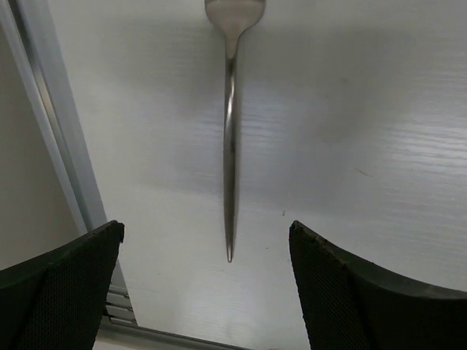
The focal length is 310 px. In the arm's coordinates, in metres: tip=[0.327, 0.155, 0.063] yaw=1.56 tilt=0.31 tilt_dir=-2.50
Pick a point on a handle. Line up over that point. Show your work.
Handle: pixel (230, 157)
Spot straight below the gripper: (223, 167)
Offset right in the picture ≈ 0.004 m
Offset up in the picture ≈ 0.008 m
Picture right, in the arm's axes = (cos(yaw), sin(yaw)) = (cos(1.56), sin(1.56)) = (0.011, 1.000)
Picture up, in the arm's axes = (-sin(yaw), cos(yaw)) = (-1.000, 0.011)
Move = offset right × picture right + offset up × picture up = 0.004 × (0.011, 1.000) + 0.008 × (-1.000, 0.011) = (-0.008, 0.004) m
New position = tip + move = (0.327, 0.155) + (-0.008, 0.004) = (0.319, 0.159) m
Distance to move = √((-0.008)² + 0.004²) = 0.009 m
Lined up before moving (within 0.02 m)? 0.009 < 0.02, so yes
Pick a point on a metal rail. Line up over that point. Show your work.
Metal rail: pixel (59, 141)
Spot straight below the gripper: (223, 167)
Offset right in the picture ≈ -0.123 m
Offset up in the picture ≈ -0.001 m
Picture right, in the arm's axes = (cos(yaw), sin(yaw)) = (cos(1.56), sin(1.56)) = (0.011, 1.000)
Picture up, in the arm's axes = (-sin(yaw), cos(yaw)) = (-1.000, 0.011)
Move = offset right × picture right + offset up × picture up = -0.123 × (0.011, 1.000) + (-0.001) × (-1.000, 0.011) = (0.000, -0.123) m
New position = tip + move = (0.327, 0.155) + (0.000, -0.123) = (0.327, 0.032) m
Distance to move = √(0.000² + (-0.123)²) = 0.123 m
Lined up before moving (within 0.02 m)? 0.123 ≥ 0.02, so no
